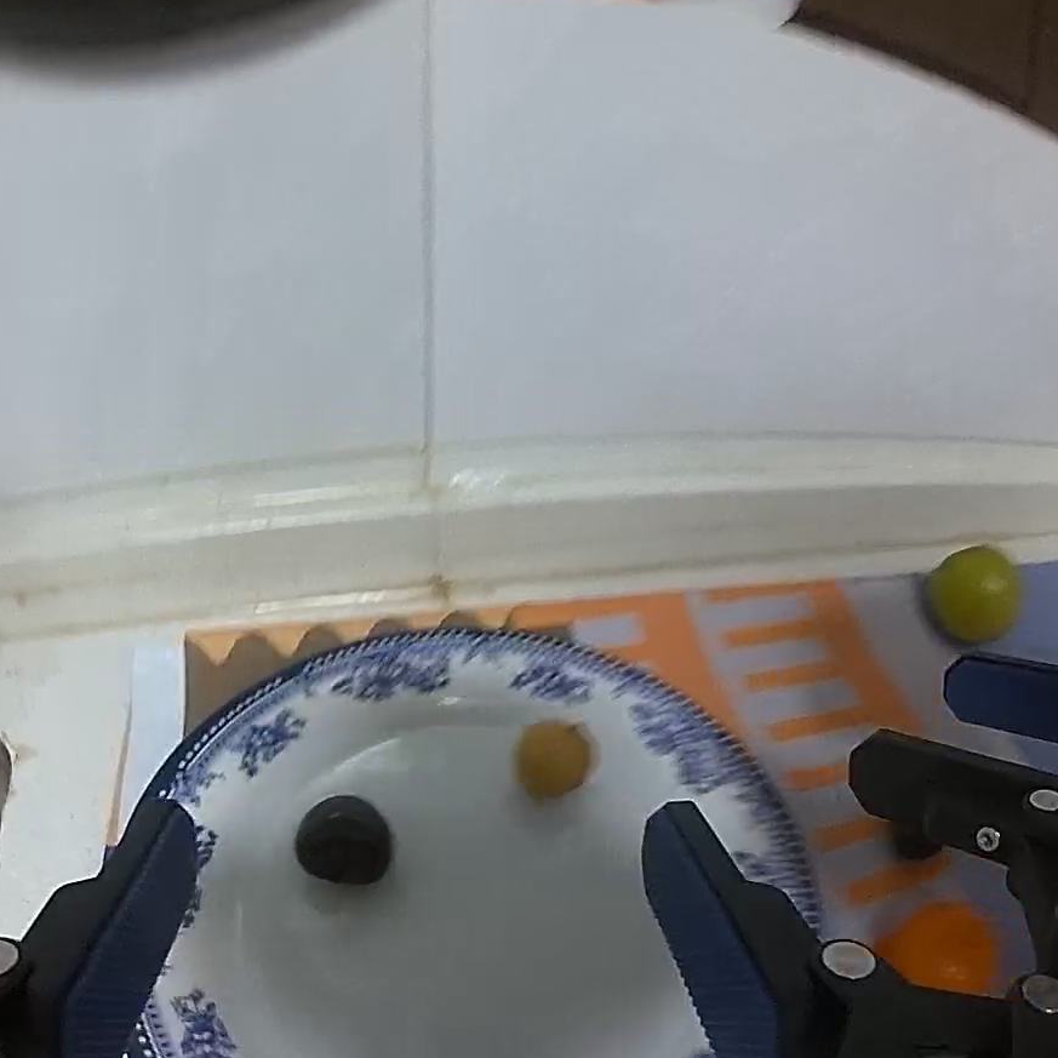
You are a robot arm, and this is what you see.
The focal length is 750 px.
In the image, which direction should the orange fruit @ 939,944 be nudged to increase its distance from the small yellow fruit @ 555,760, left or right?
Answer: right
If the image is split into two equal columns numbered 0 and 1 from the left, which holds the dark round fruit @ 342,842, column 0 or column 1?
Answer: column 0
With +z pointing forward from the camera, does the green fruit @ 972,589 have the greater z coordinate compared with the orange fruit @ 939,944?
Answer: yes
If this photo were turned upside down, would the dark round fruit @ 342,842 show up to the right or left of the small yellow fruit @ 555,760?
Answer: right
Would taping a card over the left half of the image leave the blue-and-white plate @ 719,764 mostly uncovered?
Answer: yes
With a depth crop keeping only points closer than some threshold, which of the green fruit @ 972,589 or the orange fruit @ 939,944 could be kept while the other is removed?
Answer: the orange fruit
